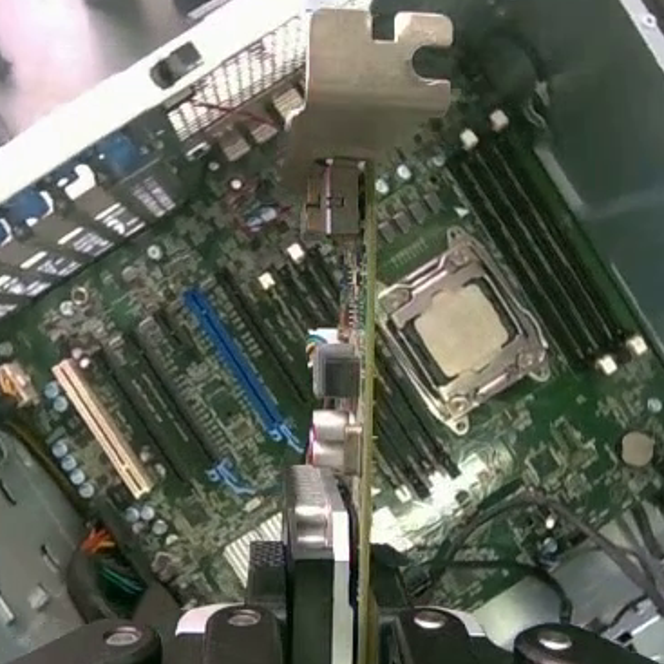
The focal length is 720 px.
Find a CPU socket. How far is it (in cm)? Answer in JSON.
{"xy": [462, 333], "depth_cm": 39.7}
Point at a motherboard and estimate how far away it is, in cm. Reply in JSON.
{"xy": [160, 369], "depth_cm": 39.6}
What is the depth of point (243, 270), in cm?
40.0
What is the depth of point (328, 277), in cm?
40.0
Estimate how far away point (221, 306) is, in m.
0.400
